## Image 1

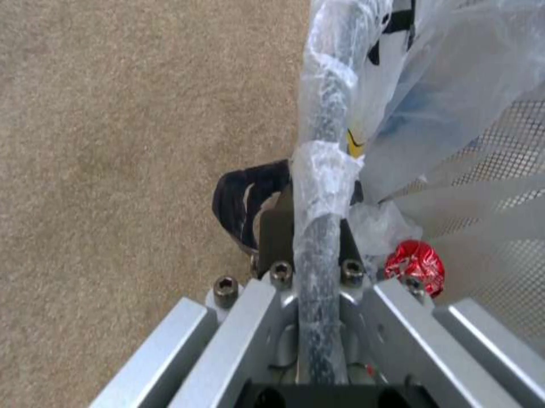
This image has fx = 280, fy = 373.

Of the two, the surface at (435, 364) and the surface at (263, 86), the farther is the surface at (263, 86).
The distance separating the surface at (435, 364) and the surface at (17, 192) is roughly fourteen inches.
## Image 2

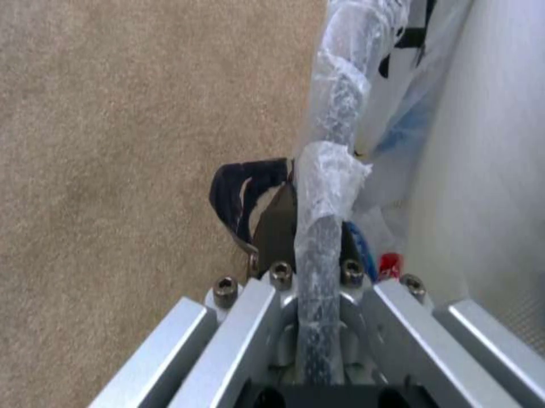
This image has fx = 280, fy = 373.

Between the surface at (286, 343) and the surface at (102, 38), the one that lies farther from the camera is the surface at (102, 38).
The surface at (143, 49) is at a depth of sixteen inches.
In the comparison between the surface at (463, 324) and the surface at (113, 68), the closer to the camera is the surface at (463, 324).
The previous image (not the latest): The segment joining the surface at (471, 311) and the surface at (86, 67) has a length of fifteen inches.
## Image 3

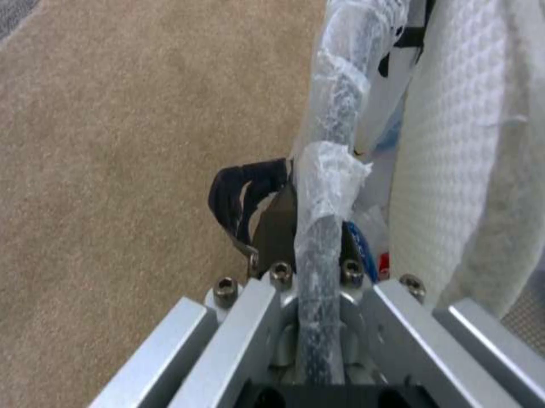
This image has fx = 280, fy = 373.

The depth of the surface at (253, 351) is three inches.
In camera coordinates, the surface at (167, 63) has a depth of sixteen inches.
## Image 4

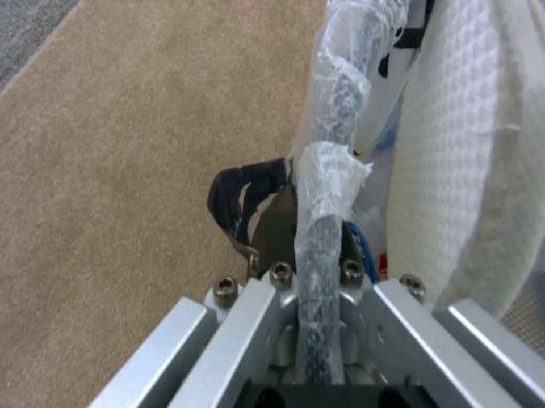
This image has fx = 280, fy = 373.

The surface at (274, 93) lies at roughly nineteen inches from the camera.
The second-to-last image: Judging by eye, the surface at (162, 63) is sixteen inches from the camera.
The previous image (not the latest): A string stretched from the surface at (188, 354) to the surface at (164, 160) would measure thirteen inches.
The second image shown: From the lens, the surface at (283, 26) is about nineteen inches away.
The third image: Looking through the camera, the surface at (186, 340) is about three inches away.
